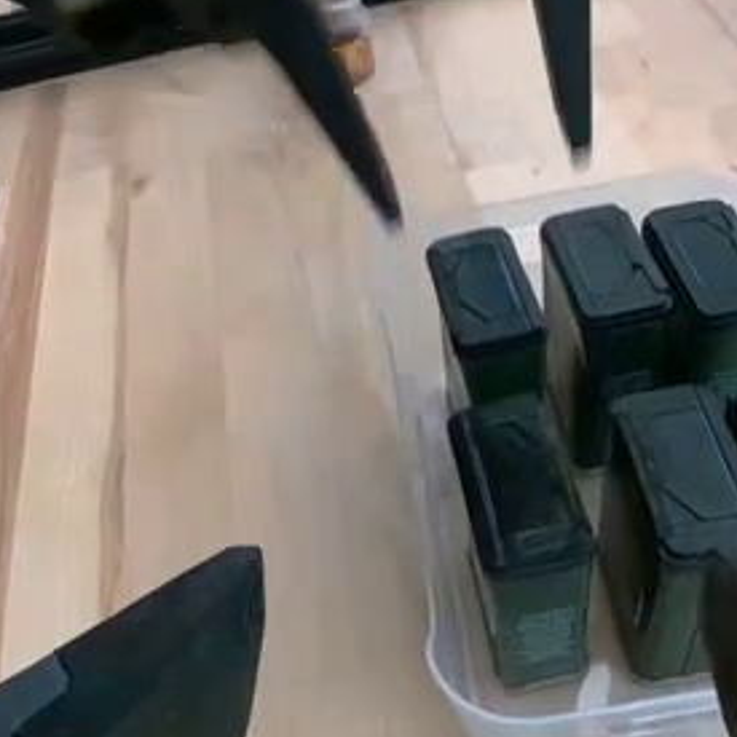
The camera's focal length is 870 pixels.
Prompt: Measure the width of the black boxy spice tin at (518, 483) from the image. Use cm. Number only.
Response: 3.1

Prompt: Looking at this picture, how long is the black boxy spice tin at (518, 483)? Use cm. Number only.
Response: 9.2

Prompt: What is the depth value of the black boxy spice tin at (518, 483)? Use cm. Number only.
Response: 24.0

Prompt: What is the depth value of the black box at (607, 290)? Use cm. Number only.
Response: 28.2

